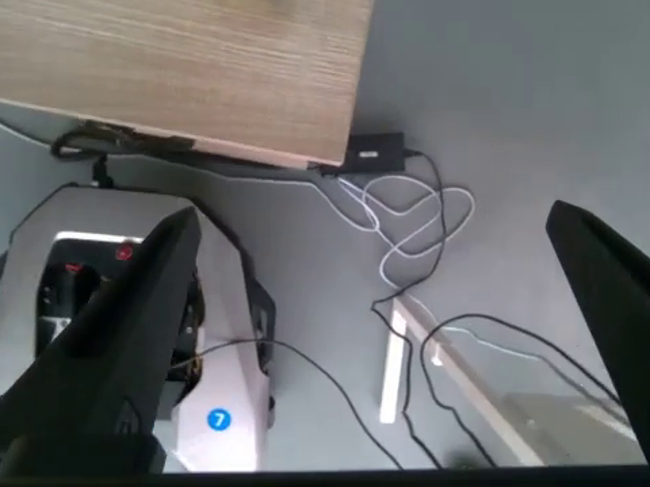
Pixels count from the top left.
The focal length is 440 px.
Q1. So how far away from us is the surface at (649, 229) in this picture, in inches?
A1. The surface at (649, 229) appears at a camera distance of 45.9 inches.

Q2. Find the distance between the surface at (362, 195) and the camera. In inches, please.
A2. The surface at (362, 195) appears at a camera distance of 43.7 inches.

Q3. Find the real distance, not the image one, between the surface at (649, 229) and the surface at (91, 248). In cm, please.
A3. The direct distance between the surface at (649, 229) and the surface at (91, 248) works out to 134.9 centimeters.

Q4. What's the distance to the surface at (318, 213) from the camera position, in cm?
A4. The surface at (318, 213) lies at roughly 111.1 centimeters from the camera.

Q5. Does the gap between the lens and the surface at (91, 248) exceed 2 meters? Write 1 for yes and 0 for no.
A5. 0

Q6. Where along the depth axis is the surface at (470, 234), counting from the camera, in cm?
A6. Along the camera's viewing axis, the surface at (470, 234) is 113.7 centimeters out.

